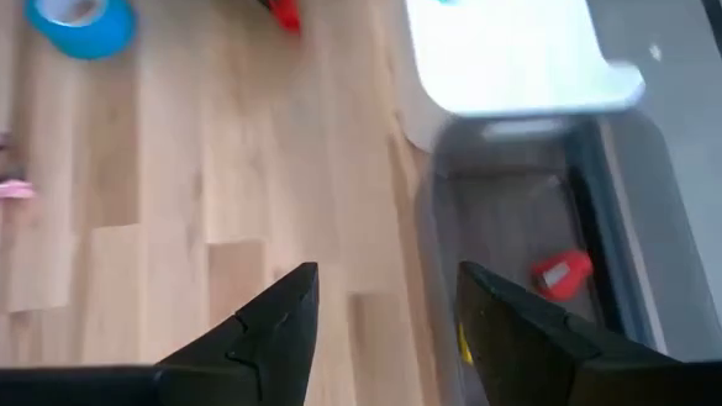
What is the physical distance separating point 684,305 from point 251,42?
0.339 metres

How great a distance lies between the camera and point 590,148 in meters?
0.288

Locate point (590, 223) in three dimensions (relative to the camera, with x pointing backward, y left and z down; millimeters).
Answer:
(-288, -165, 15)

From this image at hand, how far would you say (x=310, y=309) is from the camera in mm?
91

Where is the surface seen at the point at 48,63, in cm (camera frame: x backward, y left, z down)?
(-28.7, 22.9, -10.2)

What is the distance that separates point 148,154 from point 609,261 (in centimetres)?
33.0

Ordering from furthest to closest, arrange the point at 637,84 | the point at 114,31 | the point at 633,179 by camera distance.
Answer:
the point at 114,31 → the point at 633,179 → the point at 637,84

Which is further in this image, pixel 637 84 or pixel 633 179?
pixel 633 179

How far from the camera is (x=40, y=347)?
9.58 inches

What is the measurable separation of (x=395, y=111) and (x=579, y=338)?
26.1 cm

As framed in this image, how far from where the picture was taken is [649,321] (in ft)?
0.851

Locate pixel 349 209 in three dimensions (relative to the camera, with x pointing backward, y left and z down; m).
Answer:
(-0.286, 0.008, 0.005)

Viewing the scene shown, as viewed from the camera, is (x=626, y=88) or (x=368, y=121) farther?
(x=368, y=121)

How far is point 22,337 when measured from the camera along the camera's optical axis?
0.799 feet

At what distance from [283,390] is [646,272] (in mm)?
273

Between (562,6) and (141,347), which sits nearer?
(141,347)

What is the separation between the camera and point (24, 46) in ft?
0.946

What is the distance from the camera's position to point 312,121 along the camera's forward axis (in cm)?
30.0

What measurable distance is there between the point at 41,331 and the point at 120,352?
0.051 m

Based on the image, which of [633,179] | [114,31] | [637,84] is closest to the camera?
[637,84]

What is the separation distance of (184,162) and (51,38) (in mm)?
125

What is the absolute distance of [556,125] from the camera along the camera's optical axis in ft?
0.812

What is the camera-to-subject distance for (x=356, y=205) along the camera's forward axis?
0.288 meters
